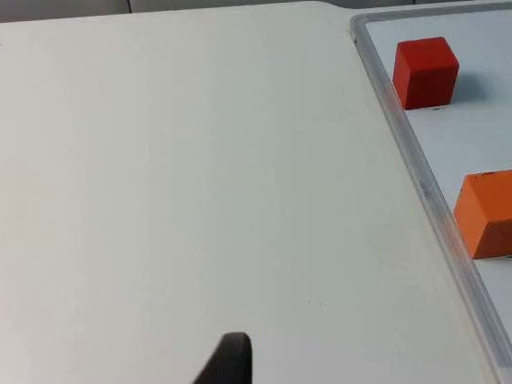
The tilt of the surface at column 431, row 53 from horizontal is 4 degrees.
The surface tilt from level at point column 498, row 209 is 5 degrees.
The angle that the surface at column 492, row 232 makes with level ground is 89 degrees.
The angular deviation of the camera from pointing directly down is 43 degrees.
